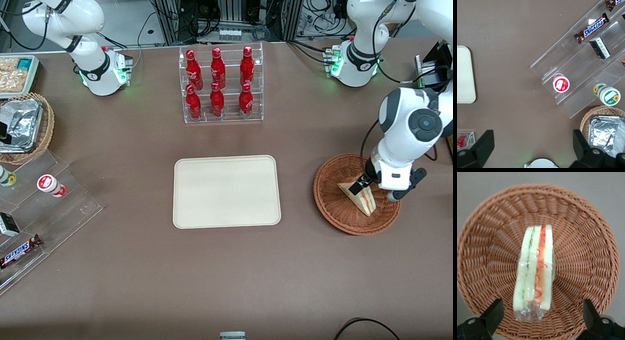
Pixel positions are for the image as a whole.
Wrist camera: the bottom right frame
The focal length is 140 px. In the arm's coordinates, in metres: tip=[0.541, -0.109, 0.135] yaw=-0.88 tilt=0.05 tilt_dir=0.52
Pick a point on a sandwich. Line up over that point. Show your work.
Sandwich: pixel (534, 272)
Going straight down, the gripper lands at: (545, 296)
Offset right in the image ≈ -0.015 m
Offset up in the image ≈ 0.029 m
Image right, in the arm's axes = (cos(yaw), sin(yaw)) = (cos(-0.88), sin(-0.88)) = (0.637, -0.771)
Image up, in the arm's axes = (-sin(yaw), cos(yaw)) = (0.771, 0.637)
Move = offset right × image right + offset up × image up = -0.015 × (0.637, -0.771) + 0.029 × (0.771, 0.637) = (0.013, 0.030) m
Target = tip + move = (0.541, -0.109) + (0.013, 0.030) = (0.554, -0.079) m
Length of the move = √(0.013² + 0.030²) = 0.033 m
Lined up to begin with (within 0.02 m)? 0.033 ≥ 0.02, so no
